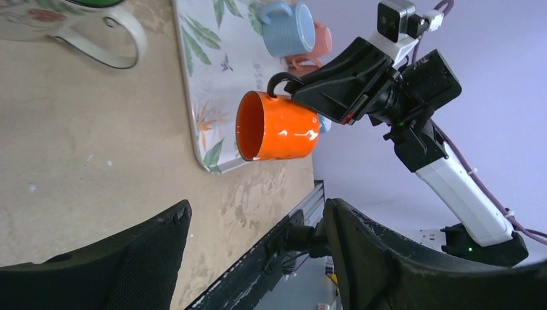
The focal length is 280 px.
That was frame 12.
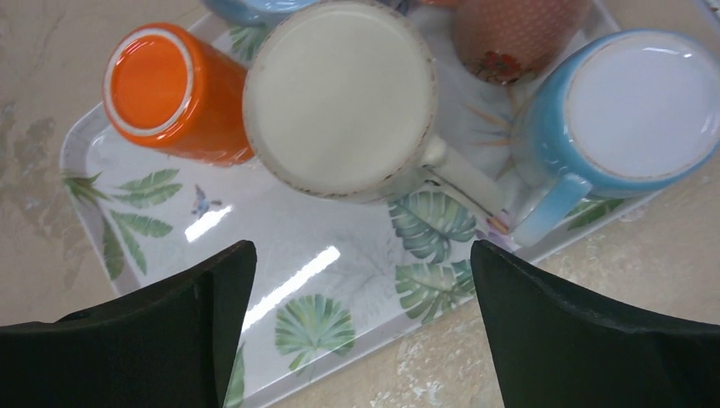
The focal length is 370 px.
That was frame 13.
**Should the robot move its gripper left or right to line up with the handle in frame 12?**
Left.

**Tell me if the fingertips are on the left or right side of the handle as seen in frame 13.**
Left.

